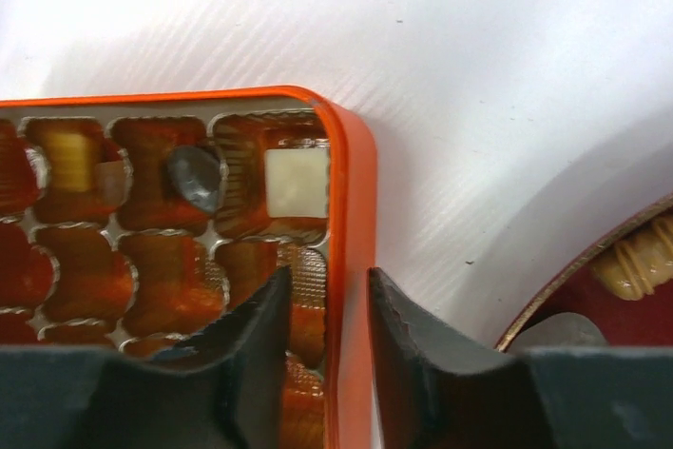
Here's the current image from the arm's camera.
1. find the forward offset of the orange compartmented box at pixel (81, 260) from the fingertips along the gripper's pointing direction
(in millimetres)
About 21 mm along the axis.
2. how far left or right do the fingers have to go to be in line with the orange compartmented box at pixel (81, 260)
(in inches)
Around 4.3 in to the left.
